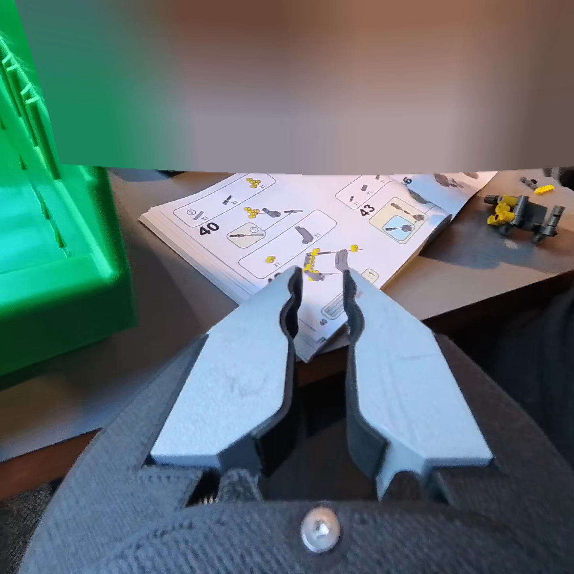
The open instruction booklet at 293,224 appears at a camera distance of 20.8 centimeters.
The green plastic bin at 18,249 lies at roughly 16.6 centimeters from the camera.
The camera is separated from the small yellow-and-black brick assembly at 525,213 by 25.5 centimeters.
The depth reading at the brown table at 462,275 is 21.8 centimeters.
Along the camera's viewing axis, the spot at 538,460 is 5.6 centimeters out.
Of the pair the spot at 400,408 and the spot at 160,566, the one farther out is the spot at 400,408.
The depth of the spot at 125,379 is 13.6 centimeters.
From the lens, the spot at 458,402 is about 6.9 centimeters away.
